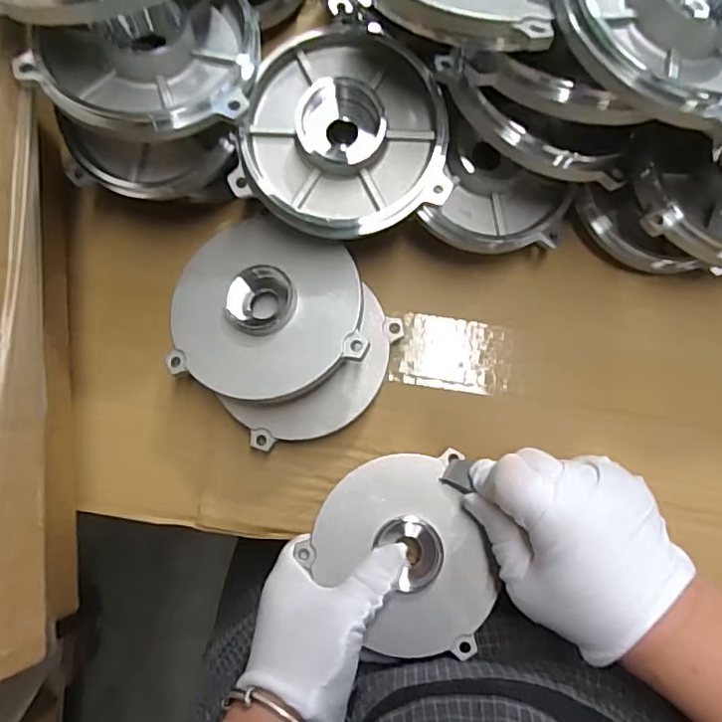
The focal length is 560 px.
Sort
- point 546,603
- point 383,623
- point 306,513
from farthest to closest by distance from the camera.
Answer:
point 306,513, point 383,623, point 546,603

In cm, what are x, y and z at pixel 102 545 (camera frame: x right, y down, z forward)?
(-48.5, 34.7, 106.0)

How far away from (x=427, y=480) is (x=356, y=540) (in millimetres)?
55

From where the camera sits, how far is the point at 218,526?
359 millimetres

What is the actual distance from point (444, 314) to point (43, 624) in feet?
0.890

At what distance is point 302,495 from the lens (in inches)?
14.16

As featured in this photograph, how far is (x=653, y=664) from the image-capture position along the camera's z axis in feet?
0.851

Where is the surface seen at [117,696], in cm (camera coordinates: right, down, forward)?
(-45.1, 62.2, 104.5)

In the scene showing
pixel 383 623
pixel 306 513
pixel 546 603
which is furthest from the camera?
pixel 306 513

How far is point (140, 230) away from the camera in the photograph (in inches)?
15.57

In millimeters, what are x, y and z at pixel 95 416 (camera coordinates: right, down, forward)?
(-173, 36, 368)

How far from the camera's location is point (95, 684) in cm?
106.4

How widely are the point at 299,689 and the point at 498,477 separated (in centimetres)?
14.1

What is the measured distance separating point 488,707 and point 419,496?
0.368 feet

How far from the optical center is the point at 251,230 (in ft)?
1.125

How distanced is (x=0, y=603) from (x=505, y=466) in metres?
0.239

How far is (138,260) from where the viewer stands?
38.9 centimetres

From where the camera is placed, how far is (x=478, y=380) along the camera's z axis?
0.361m

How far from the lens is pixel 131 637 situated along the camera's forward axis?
3.445 feet

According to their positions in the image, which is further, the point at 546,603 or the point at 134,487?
the point at 134,487

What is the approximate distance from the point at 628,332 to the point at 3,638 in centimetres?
36.5

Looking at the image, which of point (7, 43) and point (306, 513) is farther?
point (306, 513)
